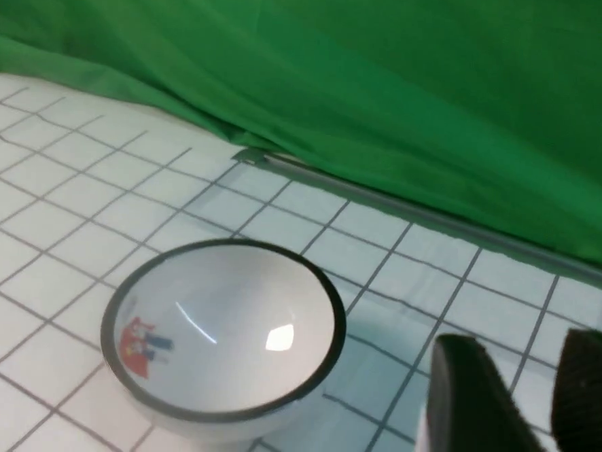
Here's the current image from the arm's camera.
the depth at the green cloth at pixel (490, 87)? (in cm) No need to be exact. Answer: 38 centimeters.
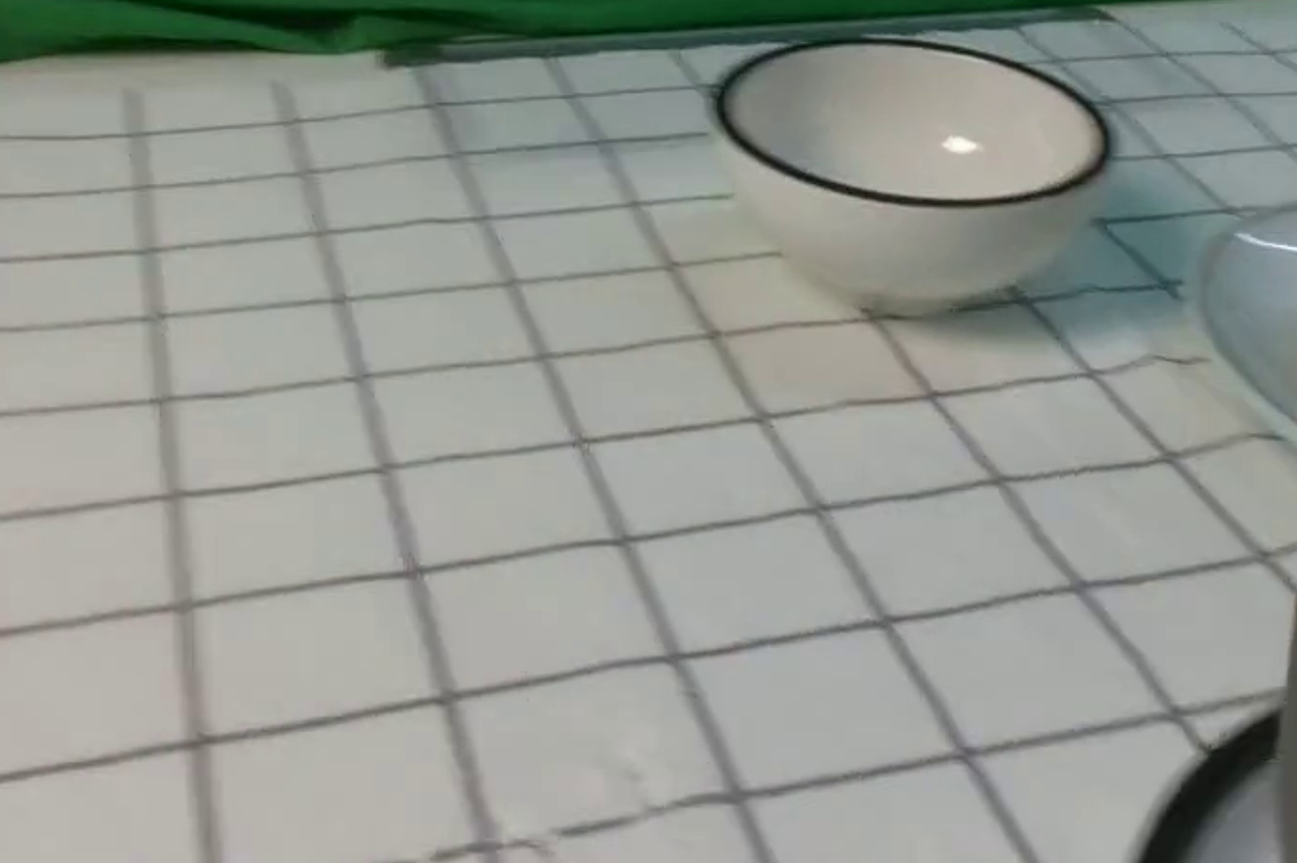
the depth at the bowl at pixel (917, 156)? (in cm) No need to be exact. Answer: 52 centimeters.
